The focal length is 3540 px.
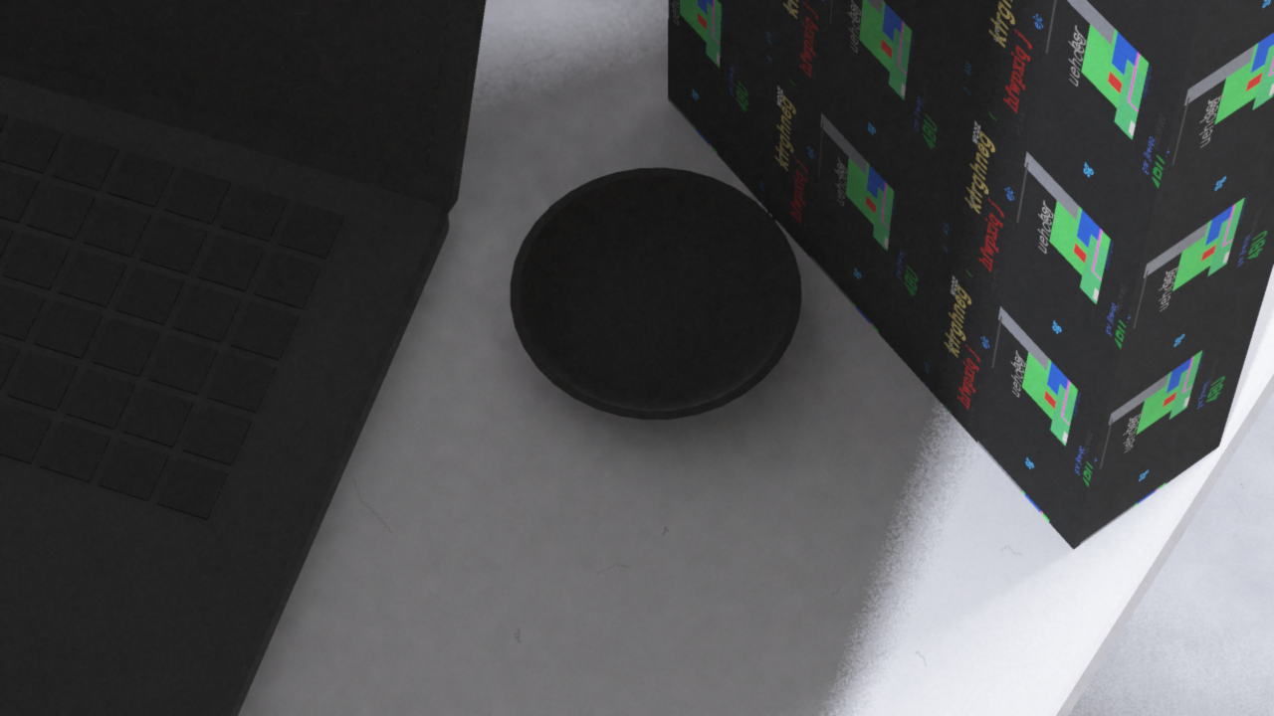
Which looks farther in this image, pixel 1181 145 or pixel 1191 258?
pixel 1191 258

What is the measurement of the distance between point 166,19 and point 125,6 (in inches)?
0.54

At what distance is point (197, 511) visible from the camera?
1047mm

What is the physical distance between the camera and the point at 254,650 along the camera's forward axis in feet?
3.37

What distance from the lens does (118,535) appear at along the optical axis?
1.04 meters

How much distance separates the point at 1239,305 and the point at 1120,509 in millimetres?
95

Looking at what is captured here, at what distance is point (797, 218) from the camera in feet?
3.58

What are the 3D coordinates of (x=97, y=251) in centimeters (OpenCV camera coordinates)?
(-16.7, -3.3, 109.2)

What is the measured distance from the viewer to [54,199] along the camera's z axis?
1100 mm

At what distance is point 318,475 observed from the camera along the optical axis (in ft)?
3.46

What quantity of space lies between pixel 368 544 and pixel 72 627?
3.59 inches

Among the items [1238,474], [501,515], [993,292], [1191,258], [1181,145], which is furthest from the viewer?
[1238,474]

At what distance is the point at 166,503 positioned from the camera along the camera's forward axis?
1.05m

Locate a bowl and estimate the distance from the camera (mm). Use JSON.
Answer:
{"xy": [655, 293], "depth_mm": 1092}

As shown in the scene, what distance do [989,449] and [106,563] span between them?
0.871ft

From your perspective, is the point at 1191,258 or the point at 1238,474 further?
the point at 1238,474

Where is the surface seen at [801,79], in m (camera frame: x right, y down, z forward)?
(0.048, -0.081, 1.028)

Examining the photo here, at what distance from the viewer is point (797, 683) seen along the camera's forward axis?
1.03m
